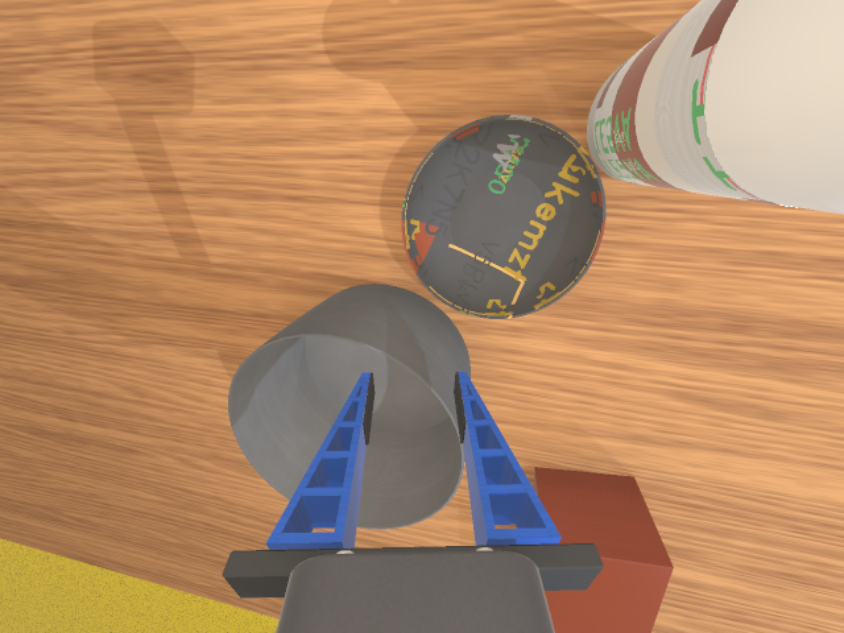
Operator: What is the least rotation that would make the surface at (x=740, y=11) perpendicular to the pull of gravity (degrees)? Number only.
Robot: 90
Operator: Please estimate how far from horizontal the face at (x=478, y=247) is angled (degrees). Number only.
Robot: 0
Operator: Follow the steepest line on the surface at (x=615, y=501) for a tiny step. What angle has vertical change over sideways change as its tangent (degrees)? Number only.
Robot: 90
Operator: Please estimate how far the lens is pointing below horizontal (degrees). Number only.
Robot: 63
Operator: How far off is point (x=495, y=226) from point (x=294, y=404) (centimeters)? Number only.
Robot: 20.5
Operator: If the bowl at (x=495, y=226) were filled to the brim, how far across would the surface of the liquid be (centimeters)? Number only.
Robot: 10.9
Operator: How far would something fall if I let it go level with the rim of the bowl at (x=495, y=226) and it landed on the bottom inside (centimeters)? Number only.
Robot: 2.6
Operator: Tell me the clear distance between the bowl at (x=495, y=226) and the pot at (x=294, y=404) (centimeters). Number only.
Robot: 1.5
